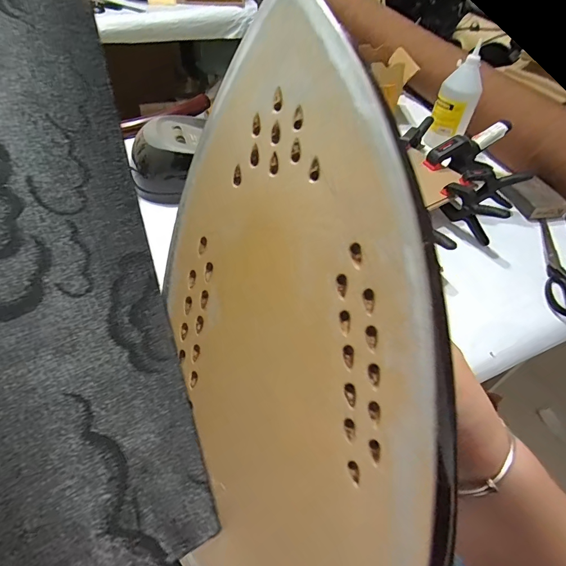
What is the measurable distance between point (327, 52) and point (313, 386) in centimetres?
9.7

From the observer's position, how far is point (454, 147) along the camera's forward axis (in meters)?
0.674

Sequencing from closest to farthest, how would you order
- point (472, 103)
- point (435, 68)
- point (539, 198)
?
point (539, 198) < point (472, 103) < point (435, 68)

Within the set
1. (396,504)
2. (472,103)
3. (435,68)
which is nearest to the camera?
(396,504)

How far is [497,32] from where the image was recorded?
3.277 feet

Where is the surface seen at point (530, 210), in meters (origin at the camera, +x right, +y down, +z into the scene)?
(0.445, -0.130, 0.671)

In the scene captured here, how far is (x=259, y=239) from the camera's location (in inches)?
4.72

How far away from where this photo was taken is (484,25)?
1.081 m

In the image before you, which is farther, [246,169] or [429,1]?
[429,1]

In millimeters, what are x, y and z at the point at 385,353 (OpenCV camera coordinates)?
(28, 19, 100)

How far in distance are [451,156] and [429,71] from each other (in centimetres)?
31.7

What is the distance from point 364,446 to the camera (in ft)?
0.346

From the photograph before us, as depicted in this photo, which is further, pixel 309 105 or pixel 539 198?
pixel 539 198

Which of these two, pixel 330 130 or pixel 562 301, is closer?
pixel 330 130

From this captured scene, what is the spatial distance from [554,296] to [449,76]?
506mm

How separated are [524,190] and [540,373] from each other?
2.910ft

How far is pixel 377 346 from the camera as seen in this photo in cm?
10.2

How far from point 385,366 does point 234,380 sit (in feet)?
0.179

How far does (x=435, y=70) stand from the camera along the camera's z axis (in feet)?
2.820

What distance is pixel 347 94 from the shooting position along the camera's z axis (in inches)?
4.03

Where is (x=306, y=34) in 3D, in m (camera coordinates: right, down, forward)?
(0.007, -0.072, 0.108)

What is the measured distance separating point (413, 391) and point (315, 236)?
0.050m

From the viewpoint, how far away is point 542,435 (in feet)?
3.924
